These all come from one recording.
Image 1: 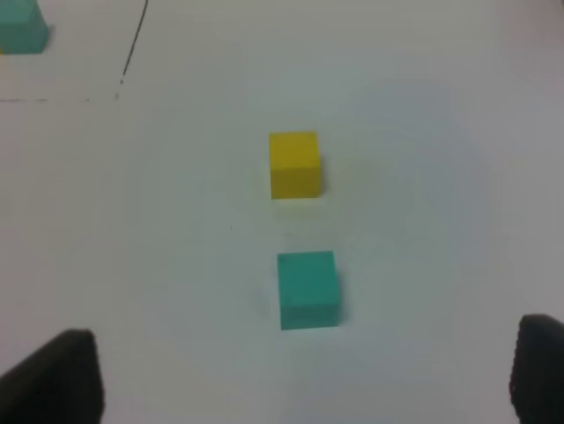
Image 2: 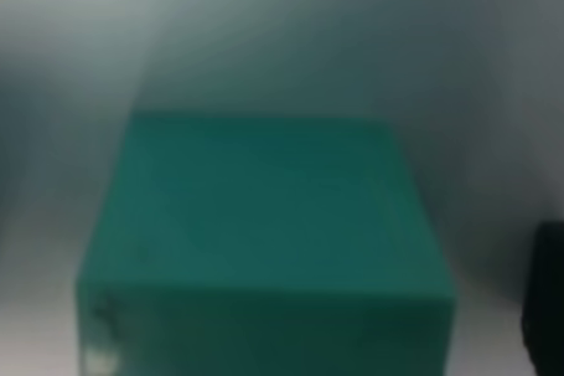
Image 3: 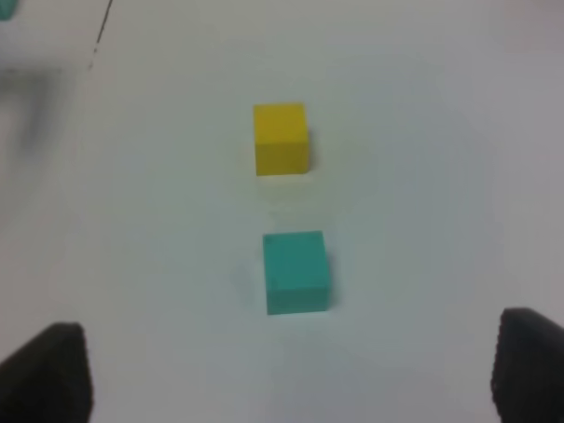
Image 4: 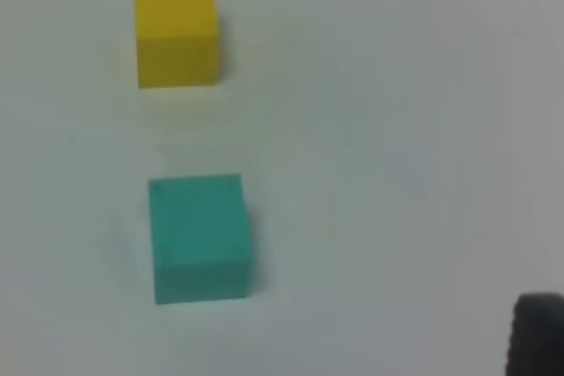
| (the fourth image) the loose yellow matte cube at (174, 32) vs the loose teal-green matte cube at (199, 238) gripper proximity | loose teal-green matte cube |
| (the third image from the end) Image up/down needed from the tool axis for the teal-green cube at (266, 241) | up |
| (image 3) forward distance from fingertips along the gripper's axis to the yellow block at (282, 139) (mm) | 294 |
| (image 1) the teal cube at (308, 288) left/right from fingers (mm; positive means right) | 19 |
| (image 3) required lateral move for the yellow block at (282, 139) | right |
